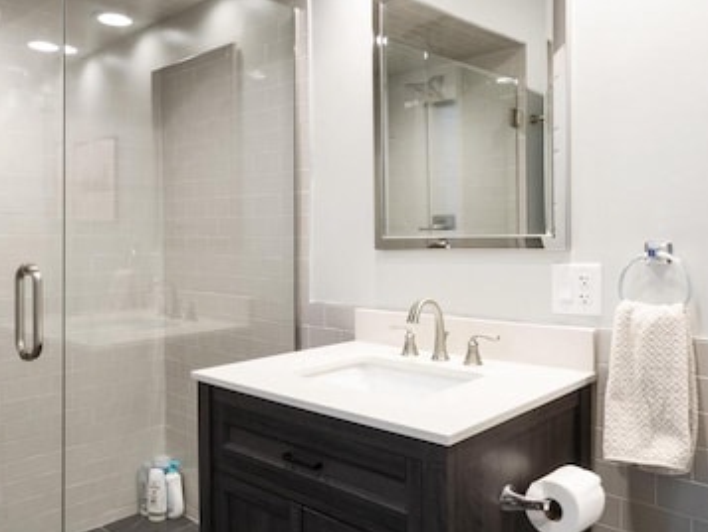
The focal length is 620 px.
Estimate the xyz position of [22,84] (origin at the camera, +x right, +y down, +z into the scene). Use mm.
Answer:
(-1079, -601, 2169)

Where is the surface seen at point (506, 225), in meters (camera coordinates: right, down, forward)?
(0.42, -0.11, 1.63)

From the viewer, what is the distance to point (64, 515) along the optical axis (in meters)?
2.11

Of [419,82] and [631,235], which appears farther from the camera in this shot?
[419,82]

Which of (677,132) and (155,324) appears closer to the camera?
(677,132)

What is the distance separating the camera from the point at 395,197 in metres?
1.92

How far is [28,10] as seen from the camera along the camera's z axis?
2.16 m

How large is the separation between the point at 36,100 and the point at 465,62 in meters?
1.42

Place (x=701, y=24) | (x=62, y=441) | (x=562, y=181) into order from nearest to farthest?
(x=701, y=24), (x=562, y=181), (x=62, y=441)

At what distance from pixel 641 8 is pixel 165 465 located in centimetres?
213

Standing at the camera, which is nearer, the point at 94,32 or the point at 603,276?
the point at 603,276

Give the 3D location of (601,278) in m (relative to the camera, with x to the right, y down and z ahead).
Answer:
(0.61, 0.03, 1.45)

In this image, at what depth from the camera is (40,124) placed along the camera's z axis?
7.12 feet

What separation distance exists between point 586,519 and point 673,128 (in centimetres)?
85

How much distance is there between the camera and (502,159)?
163 cm

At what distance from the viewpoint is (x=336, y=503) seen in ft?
4.16

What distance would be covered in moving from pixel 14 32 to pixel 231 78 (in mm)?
690

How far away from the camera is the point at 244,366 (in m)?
1.66

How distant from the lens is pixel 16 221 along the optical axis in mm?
2200

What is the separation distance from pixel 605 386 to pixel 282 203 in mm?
1333

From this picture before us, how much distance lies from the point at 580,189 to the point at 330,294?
98 centimetres

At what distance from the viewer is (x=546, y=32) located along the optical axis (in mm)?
1527

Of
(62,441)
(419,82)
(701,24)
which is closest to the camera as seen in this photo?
(701,24)
